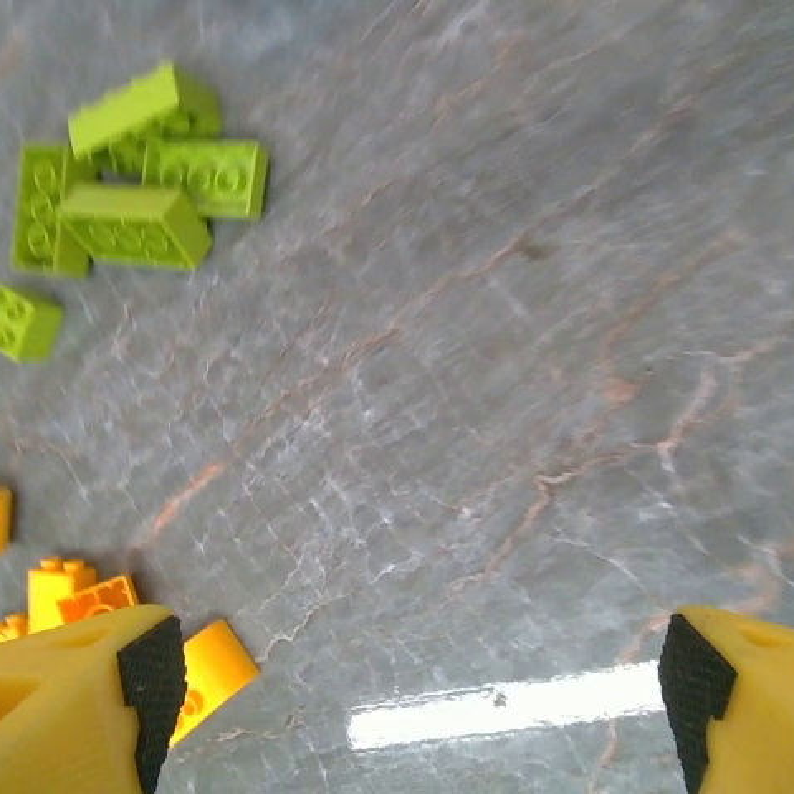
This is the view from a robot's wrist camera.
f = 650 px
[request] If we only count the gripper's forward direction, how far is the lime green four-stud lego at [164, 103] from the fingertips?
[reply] 24.1 centimetres
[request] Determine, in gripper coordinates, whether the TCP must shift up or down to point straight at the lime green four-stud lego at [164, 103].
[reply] up
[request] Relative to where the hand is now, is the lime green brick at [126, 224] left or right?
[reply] left
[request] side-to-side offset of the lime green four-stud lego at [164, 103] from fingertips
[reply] left 11.2 centimetres
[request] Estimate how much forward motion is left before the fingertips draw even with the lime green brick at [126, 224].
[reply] 23.0 centimetres
